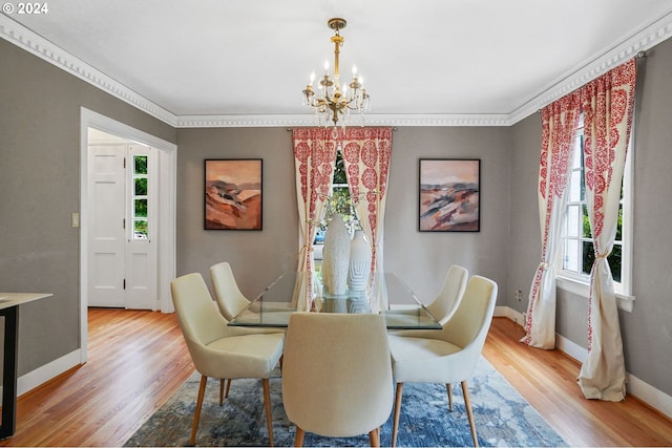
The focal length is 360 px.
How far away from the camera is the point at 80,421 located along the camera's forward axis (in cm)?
226

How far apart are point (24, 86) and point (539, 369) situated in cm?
456

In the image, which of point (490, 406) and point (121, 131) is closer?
point (490, 406)

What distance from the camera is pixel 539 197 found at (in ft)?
12.3

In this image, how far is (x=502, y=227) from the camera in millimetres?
4598

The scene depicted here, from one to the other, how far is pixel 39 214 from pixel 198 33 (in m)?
1.81

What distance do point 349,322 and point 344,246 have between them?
3.39ft

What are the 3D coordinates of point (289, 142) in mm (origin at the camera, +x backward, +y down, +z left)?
(-4691, -1063, 606)

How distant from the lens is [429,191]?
15.0ft

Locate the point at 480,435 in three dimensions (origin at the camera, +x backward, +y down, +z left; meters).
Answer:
(-2.11, 1.24, -0.84)

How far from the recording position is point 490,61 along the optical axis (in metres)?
3.04

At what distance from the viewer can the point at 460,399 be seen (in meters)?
2.54

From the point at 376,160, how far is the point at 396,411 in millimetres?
3212

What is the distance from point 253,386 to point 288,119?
3205 mm

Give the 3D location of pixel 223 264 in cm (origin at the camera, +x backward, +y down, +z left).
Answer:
(-291, 33, 91)

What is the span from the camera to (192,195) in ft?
15.6

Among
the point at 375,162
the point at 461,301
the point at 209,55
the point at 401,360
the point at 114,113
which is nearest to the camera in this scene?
the point at 401,360

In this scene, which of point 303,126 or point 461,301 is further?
point 303,126

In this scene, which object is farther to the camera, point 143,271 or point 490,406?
point 143,271

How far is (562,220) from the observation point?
11.4 ft

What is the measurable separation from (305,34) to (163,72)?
1539mm

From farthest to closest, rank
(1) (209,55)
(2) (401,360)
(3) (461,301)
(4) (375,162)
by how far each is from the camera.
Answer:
(4) (375,162), (1) (209,55), (3) (461,301), (2) (401,360)

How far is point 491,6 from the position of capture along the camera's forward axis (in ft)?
7.37
